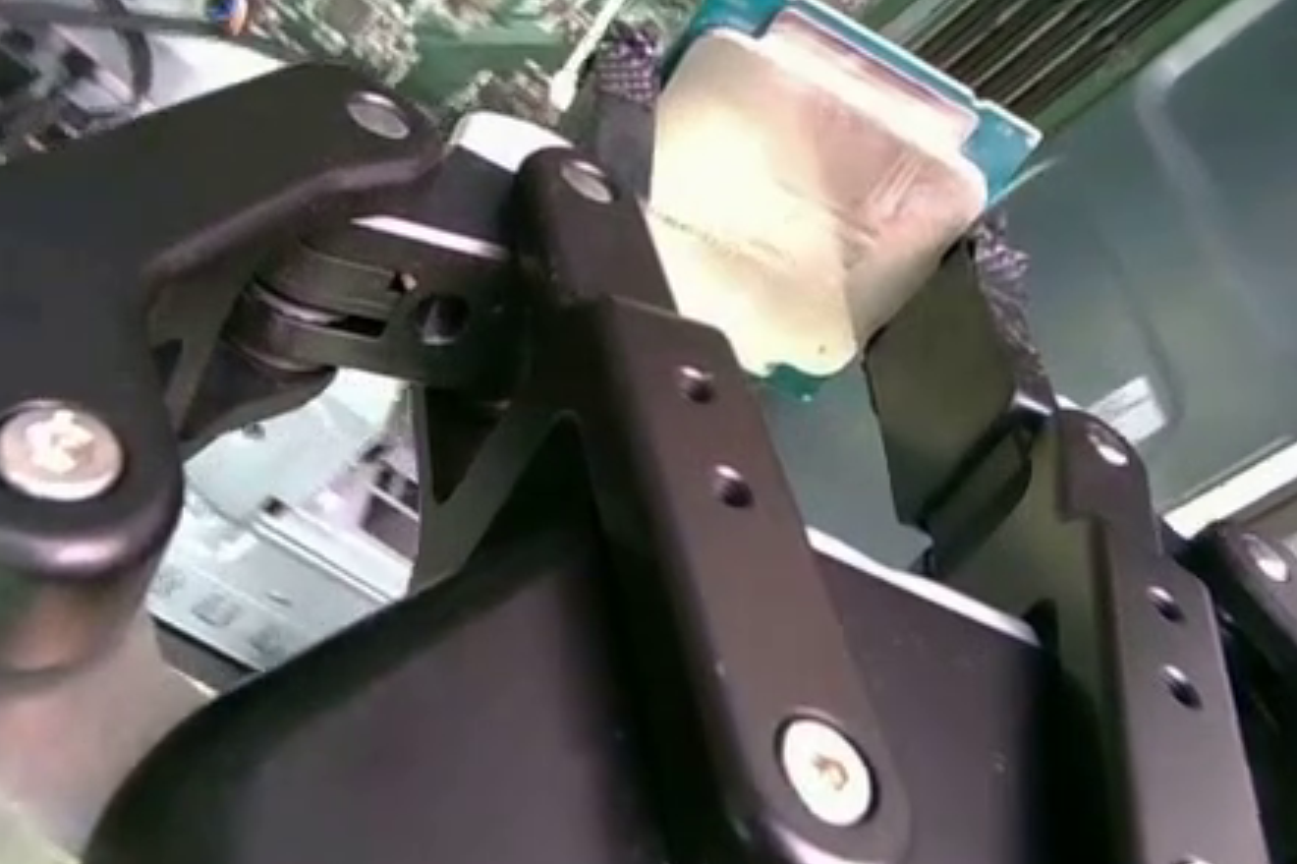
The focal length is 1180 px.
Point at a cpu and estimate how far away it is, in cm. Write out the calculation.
Location: (806, 193)
Endpoints: (654, 104), (930, 274)
Apparent size = sqrt((930 - 654)**2 + (274 - 104)**2) = 324 px
True size ~ 4.2 cm
Distance from the camera = focal length * true size / apparent size = 1180 * 4.2 / 324 = 15.3 cm
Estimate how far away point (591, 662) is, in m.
0.070
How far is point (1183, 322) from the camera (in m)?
0.252
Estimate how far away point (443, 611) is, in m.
0.069
